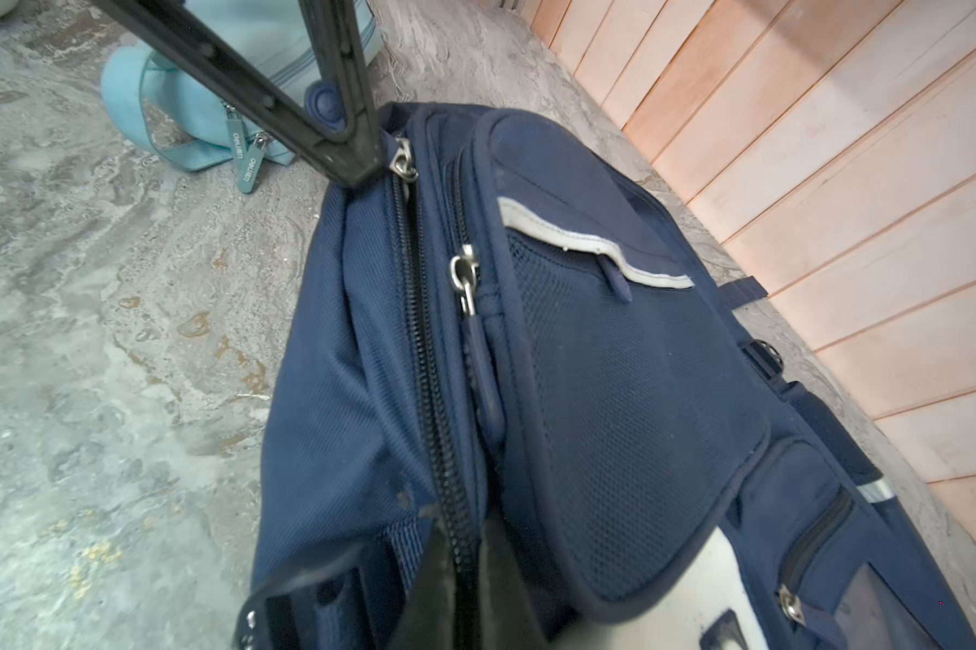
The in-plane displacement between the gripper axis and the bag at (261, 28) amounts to 140 millimetres left and 144 millimetres up.
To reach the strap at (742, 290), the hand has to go right.
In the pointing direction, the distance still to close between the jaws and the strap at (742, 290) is 291 millimetres.
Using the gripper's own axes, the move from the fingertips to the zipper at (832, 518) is 210 millimetres right, 99 millimetres down and 72 millimetres forward.
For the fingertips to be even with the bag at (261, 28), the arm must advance 261 millimetres.
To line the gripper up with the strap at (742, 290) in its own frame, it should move 302 millimetres right and 61 millimetres down.
